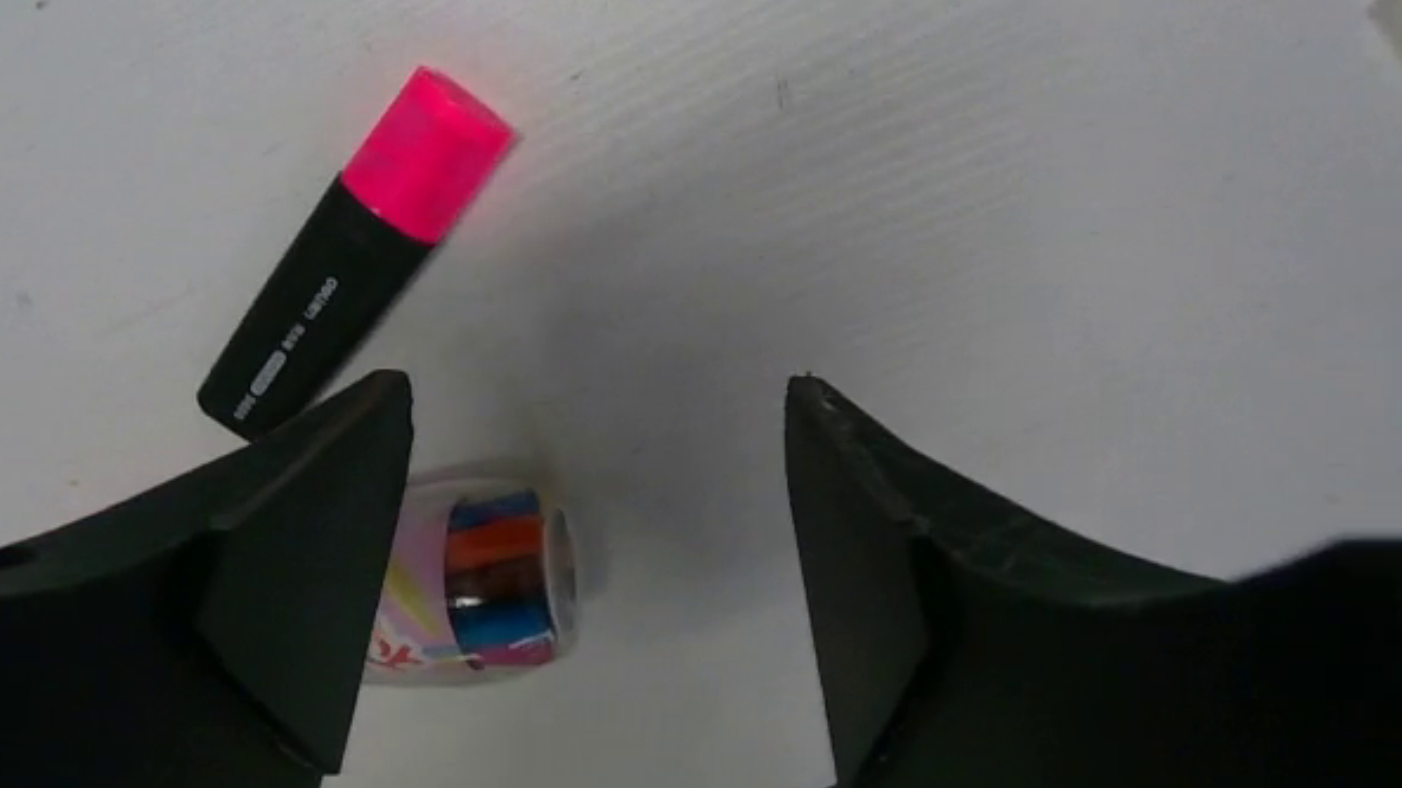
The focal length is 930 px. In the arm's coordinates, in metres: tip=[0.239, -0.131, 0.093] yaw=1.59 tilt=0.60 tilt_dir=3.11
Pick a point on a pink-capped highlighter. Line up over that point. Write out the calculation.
Pink-capped highlighter: at (438, 143)
Spot straight below the gripper: (599, 263)
Error right in the image ~ -0.034 m
Error up in the image ~ 0.033 m
Image right, in the arm's axes = (cos(yaw), sin(yaw)) = (cos(1.59), sin(1.59)) = (-0.019, 1.000)
Image up, in the arm's axes = (-sin(yaw), cos(yaw)) = (-1.000, -0.019)
Move = error right * image right + error up * image up = -0.034 * (-0.019, 1.000) + 0.033 * (-1.000, -0.019) = (-0.032, -0.035) m
Target = tip + move = (0.239, -0.131) + (-0.032, -0.035) = (0.207, -0.166) m
Length of the move = sqrt((-0.032)**2 + (-0.035)**2) = 0.047 m
Already lined up (within 0.02 m)? 0.047 >= 0.02, so no
